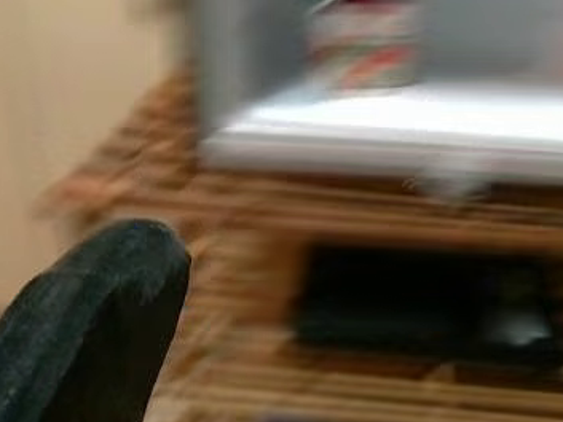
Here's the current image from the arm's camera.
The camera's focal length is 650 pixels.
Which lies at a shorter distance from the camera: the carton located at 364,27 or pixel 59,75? carton located at 364,27
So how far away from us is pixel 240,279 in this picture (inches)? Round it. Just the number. 28
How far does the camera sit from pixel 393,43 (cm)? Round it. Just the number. 51
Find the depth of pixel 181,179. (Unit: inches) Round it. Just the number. 19
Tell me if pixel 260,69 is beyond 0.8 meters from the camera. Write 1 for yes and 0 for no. 0
